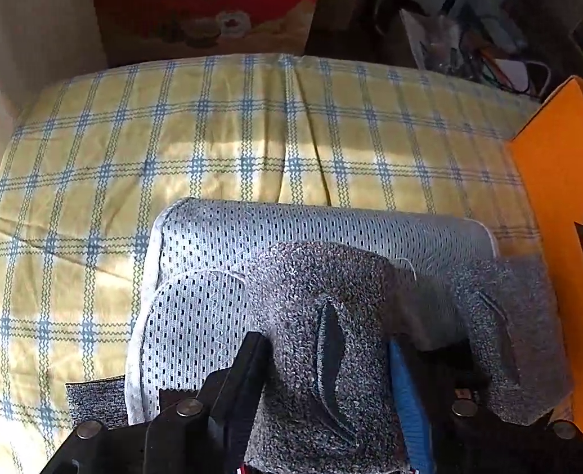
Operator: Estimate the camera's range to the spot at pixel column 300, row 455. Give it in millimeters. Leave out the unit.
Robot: 91
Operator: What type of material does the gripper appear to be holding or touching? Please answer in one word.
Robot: Fabric
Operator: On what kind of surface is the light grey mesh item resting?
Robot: The light grey mesh item is resting on a yellow and blue checked cloth.
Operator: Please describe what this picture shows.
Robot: The picture shows dark gripper fingers around a speckled grey fabric item, with light grey mesh items on a yellow and blue checked cloth and an orange object at the right edge.
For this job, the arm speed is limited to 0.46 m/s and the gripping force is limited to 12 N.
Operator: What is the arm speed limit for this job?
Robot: The arm speed limit is 0.46 m/s.
